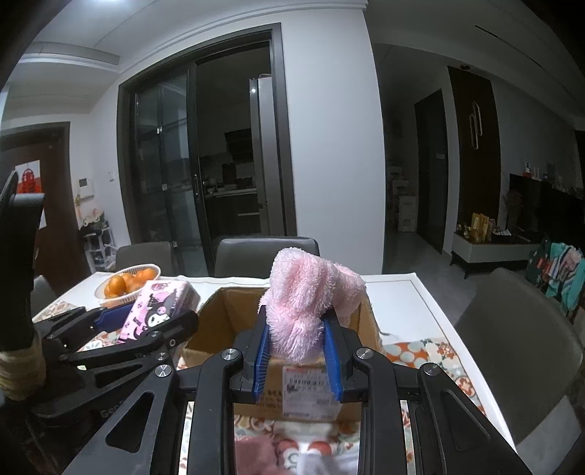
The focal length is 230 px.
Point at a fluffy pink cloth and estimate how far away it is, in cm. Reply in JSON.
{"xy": [307, 284], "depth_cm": 10.9}
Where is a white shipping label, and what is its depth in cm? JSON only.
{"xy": [307, 396], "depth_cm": 21.9}
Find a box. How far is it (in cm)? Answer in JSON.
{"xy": [230, 310], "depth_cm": 35.9}
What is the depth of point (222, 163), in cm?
351.5
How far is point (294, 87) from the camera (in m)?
1.129
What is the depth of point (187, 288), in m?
0.156
